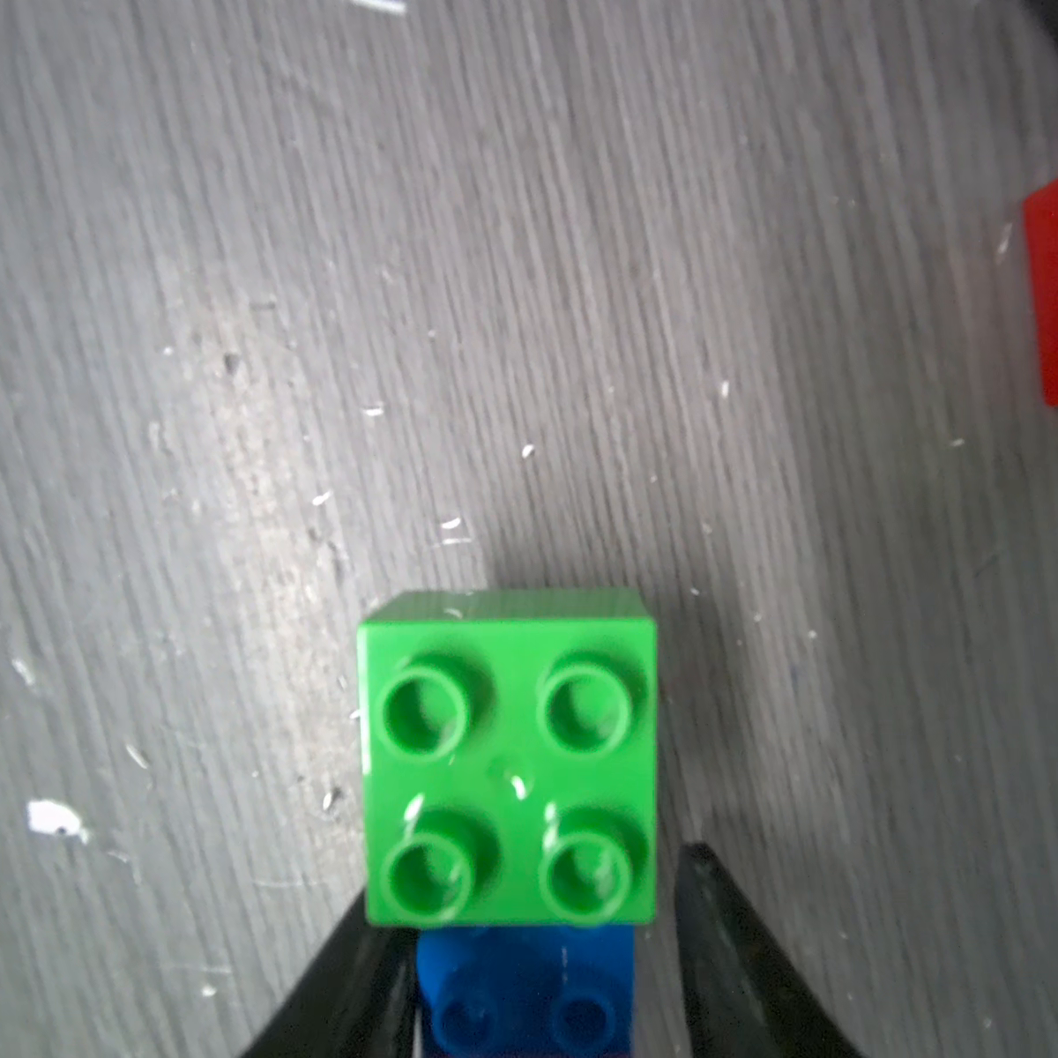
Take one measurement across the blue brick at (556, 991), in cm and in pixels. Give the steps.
True size ≈ 2.8 cm
Edge pixels: (420, 991), (634, 991)
Size in pixels = 634 − 420 = 214 px
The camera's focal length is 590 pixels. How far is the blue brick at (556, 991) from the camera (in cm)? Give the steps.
Depth = focal length × true size ÷ size in pixels = 590 × 2.8 ÷ 214 = 7.7 cm
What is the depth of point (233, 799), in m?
0.103
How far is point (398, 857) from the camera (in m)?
0.064
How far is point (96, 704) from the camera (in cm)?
10.2
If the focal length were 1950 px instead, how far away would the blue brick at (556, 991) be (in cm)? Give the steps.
Depth = focal length × true size ÷ size in pixels = 1950 × 2.8 ÷ 214 = 25.5 cm
